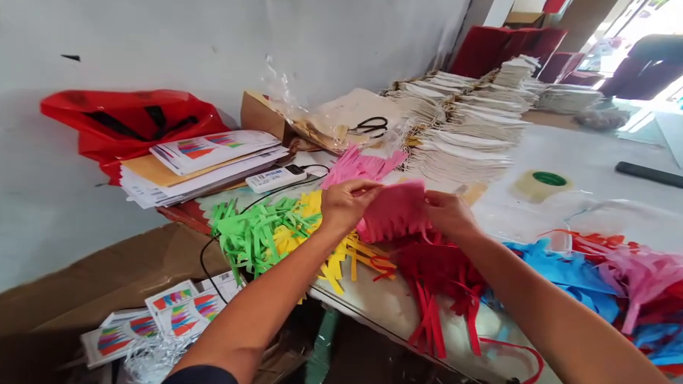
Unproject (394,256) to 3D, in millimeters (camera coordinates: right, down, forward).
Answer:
(105, 169, 442)

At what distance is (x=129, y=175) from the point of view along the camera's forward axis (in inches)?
21.51

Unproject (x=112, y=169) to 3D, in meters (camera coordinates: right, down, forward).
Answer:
(-0.530, -0.065, 0.562)

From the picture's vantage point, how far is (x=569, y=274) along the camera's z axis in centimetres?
36.5

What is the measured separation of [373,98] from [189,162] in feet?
2.23

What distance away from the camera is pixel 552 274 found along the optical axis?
361 millimetres

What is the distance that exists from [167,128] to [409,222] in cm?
65.1

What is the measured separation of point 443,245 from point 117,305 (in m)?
1.08

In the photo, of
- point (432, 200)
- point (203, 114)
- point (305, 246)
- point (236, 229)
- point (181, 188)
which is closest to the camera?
point (305, 246)

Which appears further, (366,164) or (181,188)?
(366,164)

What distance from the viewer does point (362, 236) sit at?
454mm

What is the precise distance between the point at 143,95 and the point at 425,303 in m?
0.79

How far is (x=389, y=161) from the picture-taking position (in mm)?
714

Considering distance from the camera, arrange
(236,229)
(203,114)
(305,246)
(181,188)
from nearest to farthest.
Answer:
1. (305,246)
2. (236,229)
3. (181,188)
4. (203,114)

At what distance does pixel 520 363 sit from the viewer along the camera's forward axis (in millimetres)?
283

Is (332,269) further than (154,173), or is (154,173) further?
(154,173)

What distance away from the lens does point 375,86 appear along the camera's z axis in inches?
58.78

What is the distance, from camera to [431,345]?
29.4 cm

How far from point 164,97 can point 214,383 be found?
0.68 m

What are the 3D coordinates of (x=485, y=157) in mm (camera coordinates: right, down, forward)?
(353, -105, 605)

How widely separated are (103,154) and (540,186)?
108.8cm

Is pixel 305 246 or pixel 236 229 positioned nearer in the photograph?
pixel 305 246

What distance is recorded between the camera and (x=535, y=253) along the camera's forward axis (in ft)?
1.28
